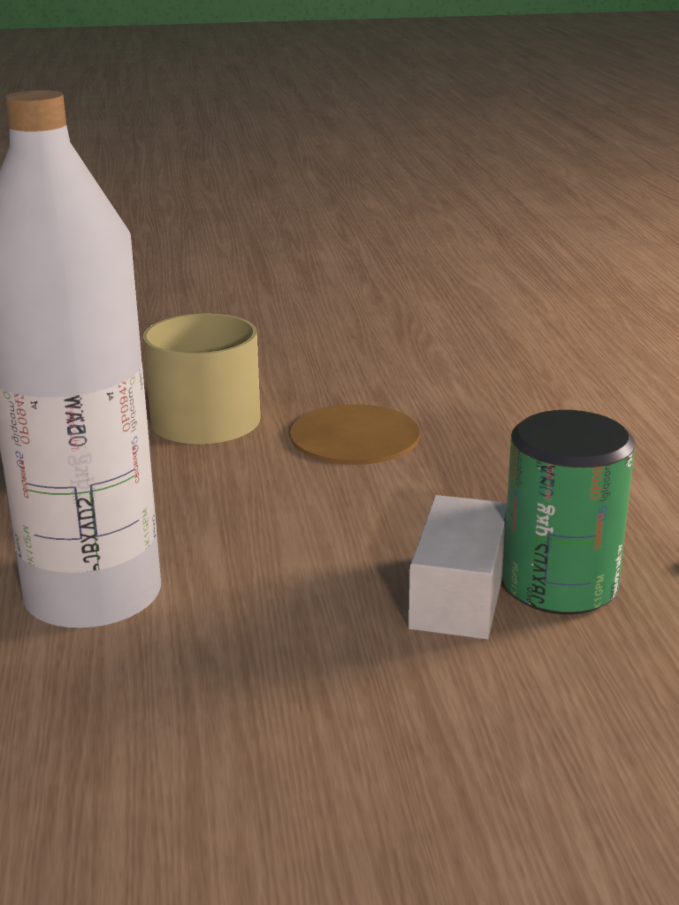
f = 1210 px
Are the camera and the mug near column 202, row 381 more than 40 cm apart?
yes
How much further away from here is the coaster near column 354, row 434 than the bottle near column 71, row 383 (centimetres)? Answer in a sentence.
I'd say 30.3 cm.
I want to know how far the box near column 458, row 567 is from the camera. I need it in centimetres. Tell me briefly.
Depth: 71.1 cm.
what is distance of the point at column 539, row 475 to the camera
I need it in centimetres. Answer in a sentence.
I'd say 71.1 cm.
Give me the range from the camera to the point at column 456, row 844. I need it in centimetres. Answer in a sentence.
The depth is 57.8 cm.
